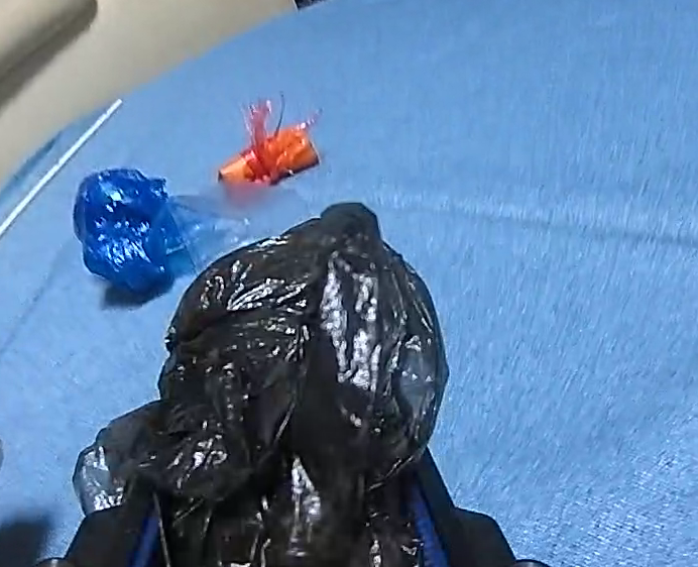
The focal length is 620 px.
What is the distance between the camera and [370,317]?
109 mm

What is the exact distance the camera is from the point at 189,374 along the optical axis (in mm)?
106

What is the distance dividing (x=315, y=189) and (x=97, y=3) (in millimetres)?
622

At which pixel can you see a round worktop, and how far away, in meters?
(625, 209), 0.275 meters

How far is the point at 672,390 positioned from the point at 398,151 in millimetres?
241

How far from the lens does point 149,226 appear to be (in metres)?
0.383

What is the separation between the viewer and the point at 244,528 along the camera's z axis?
0.094 m

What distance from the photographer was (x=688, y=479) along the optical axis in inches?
6.86

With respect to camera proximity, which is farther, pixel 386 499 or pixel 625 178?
pixel 625 178

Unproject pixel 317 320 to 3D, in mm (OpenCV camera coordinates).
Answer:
(-5, 6, 108)

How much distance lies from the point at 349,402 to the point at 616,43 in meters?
0.402

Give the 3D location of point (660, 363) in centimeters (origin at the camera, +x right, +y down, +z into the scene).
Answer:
(11.7, 2.9, 21.0)

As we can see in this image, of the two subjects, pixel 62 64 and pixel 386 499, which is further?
pixel 62 64

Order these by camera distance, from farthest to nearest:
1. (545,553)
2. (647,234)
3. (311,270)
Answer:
(647,234) > (545,553) > (311,270)

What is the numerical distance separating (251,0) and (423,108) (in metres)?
0.687

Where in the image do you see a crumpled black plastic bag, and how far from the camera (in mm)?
(303, 461), 97 mm

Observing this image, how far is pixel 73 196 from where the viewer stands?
58.8cm

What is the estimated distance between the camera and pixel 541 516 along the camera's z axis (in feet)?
0.617

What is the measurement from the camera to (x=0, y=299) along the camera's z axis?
1.562ft
